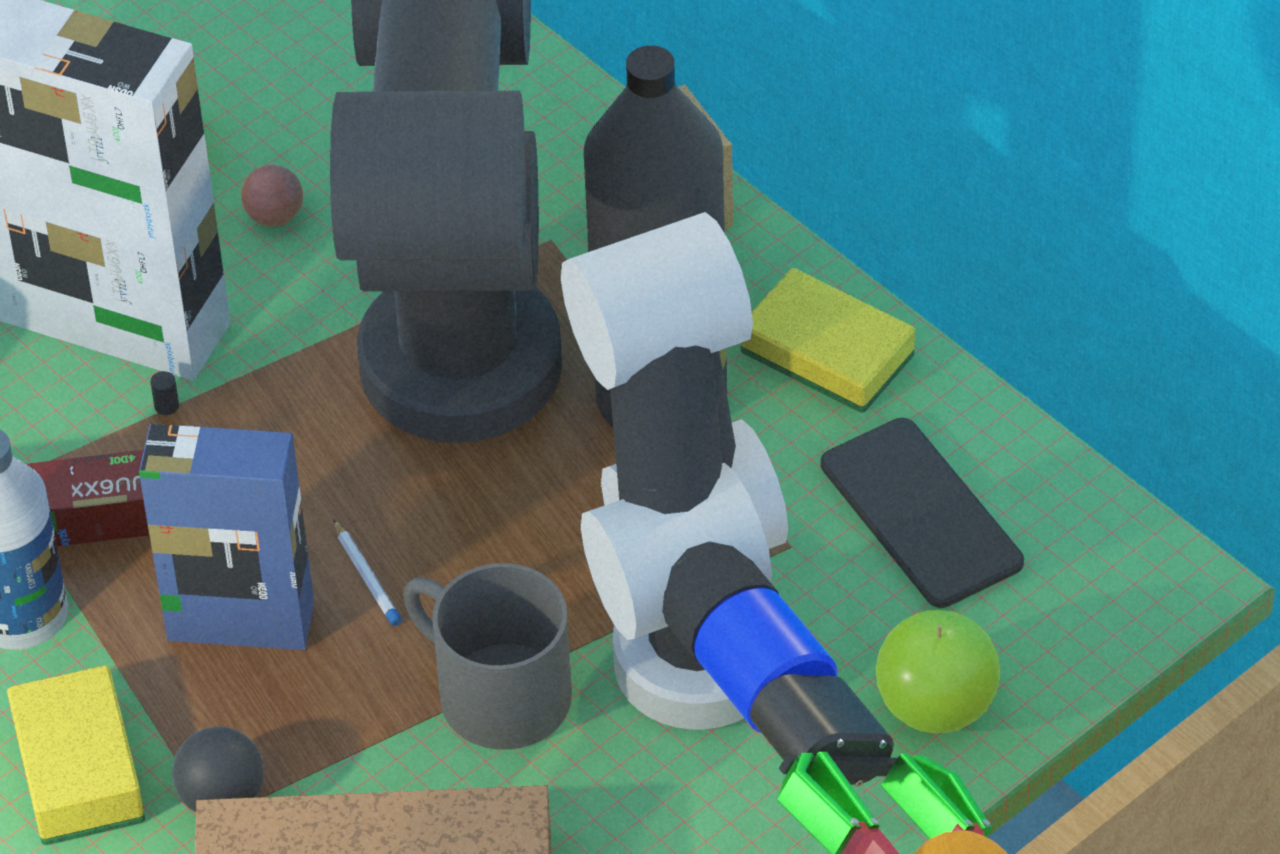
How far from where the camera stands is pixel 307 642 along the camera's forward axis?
9.665 feet

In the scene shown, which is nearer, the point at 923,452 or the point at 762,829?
the point at 762,829

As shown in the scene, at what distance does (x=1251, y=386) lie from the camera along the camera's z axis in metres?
3.228

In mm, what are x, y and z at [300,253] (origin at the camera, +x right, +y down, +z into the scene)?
(-233, -119, 3167)

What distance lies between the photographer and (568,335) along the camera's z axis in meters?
3.110

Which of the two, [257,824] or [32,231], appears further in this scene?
[32,231]

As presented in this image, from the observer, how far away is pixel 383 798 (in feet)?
9.211

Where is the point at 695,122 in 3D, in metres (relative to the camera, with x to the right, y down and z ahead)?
(0.035, -0.190, 2.870)

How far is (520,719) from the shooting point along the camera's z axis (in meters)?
2.866

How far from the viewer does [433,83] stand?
2.837 m

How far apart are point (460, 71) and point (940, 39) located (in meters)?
0.546

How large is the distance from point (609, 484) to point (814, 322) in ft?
1.065

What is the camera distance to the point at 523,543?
2.994m

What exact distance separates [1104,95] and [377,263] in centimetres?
55.3

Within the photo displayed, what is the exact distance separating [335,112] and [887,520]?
1.554 feet

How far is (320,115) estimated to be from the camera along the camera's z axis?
3.252m

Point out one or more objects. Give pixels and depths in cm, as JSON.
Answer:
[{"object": "phone", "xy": [922, 512], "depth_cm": 299.3}, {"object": "sponge", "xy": [76, 755], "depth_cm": 284.7}]

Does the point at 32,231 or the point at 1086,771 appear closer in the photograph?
the point at 32,231
